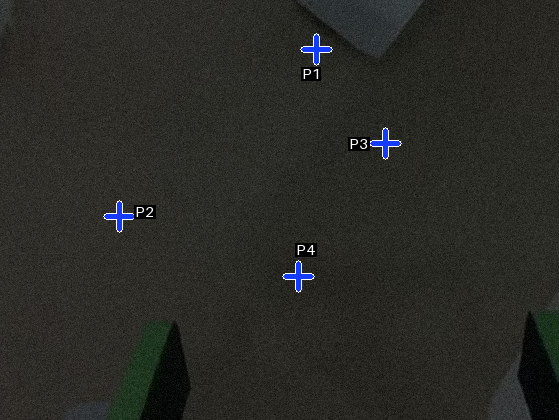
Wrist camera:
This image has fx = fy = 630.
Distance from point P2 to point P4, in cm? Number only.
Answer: 7.9
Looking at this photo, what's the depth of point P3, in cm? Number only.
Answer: 27.1
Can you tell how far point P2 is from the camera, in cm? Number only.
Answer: 26.3
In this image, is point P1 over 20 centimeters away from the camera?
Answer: Yes.
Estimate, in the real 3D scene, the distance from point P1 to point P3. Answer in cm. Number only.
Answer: 5.1
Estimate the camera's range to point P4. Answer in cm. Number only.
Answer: 26.6
